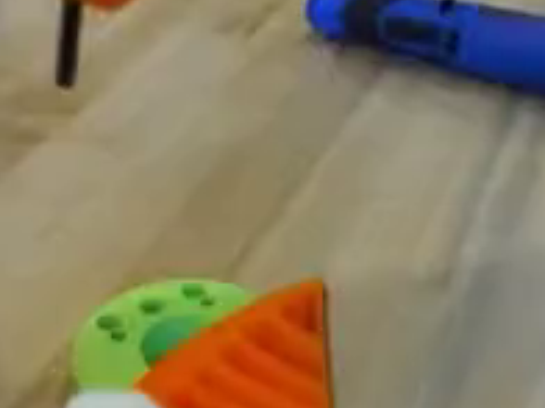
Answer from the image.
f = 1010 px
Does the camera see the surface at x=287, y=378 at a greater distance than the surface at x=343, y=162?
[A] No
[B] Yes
A
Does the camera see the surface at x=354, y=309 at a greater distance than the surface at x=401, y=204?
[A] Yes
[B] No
B
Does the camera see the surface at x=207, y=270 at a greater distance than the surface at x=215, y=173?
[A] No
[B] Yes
A
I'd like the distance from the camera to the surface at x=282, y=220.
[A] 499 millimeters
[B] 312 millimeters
A
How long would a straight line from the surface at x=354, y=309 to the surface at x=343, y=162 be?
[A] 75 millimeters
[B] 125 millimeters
B
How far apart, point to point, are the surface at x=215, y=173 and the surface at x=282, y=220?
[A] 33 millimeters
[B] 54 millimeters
B
